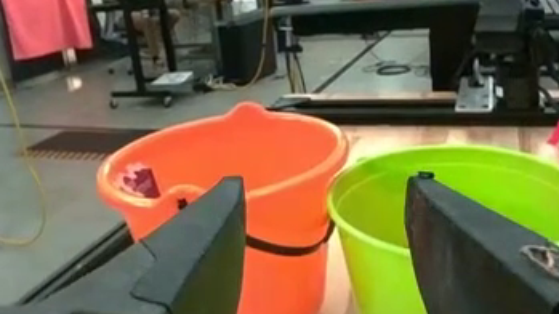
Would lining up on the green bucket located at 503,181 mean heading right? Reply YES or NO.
YES.
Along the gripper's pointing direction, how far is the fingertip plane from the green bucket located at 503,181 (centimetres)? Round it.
21 centimetres.
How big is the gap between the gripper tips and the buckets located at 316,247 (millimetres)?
222 millimetres.
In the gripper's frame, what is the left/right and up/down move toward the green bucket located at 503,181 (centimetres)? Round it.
Right 14 centimetres; down 11 centimetres.
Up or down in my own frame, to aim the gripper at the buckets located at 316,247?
Down.
